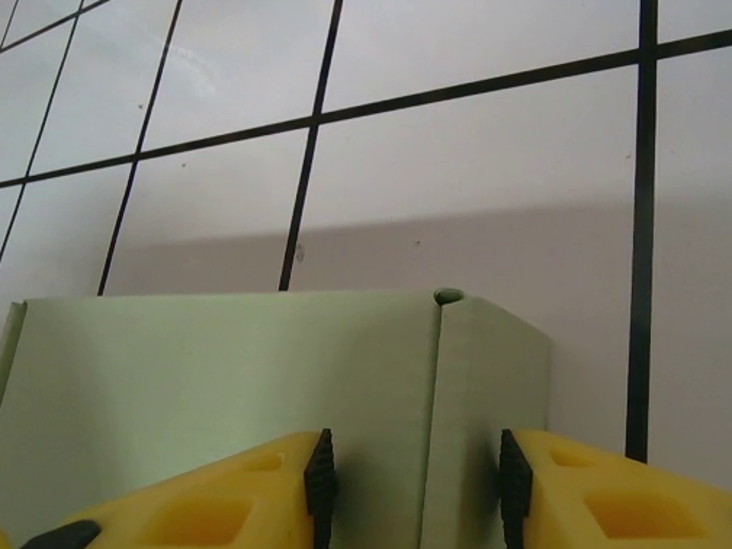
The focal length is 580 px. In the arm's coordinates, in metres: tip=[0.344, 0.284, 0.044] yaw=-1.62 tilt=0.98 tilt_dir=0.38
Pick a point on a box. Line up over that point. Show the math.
Box: pixel (118, 394)
Spot straight below the gripper: (419, 463)
Gap right in the picture ~ -0.076 m
Gap up in the picture ~ 0.016 m
Picture right, in the arm's axes = (cos(yaw), sin(yaw)) = (cos(-1.62), sin(-1.62)) = (-0.049, -0.999)
Picture up, in the arm's axes = (-sin(yaw), cos(yaw)) = (0.999, -0.049)
Move = gap right * picture right + gap up * picture up = -0.076 * (-0.049, -0.999) + 0.016 * (0.999, -0.049) = (0.020, 0.075) m
New position = tip + move = (0.344, 0.284) + (0.020, 0.075) = (0.364, 0.359) m
Distance to move = sqrt(0.020**2 + 0.075**2) = 0.078 m
Already lined up (within 0.02 m)? 0.078 >= 0.02, so no
